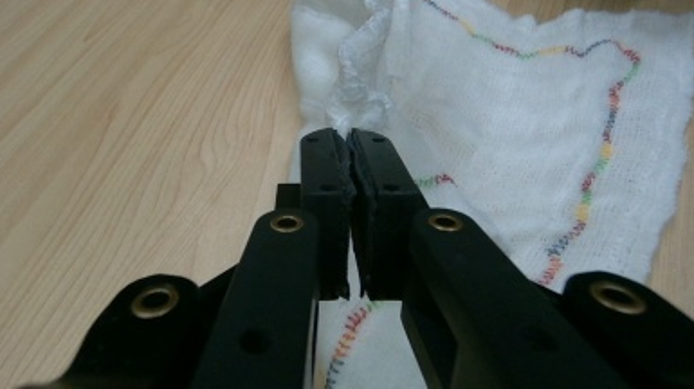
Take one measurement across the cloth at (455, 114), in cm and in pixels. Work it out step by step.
True size ≈ 18.3 cm
Endpoints: (297, 81), (683, 164)
Apparent size = sqrt((683 - 297)^2 + (164 - 81)^2) = 395 px
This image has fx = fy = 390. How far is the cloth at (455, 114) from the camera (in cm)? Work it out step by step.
Distance = focal length * true size / apparent size = 390 * 18.3 / 395 = 18.1 cm
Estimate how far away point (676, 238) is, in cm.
15.9
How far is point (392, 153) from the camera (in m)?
0.102
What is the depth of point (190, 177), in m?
0.205
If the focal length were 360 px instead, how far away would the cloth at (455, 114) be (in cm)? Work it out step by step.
Distance = focal length * true size / apparent size = 360 * 18.3 / 395 = 16.7 cm
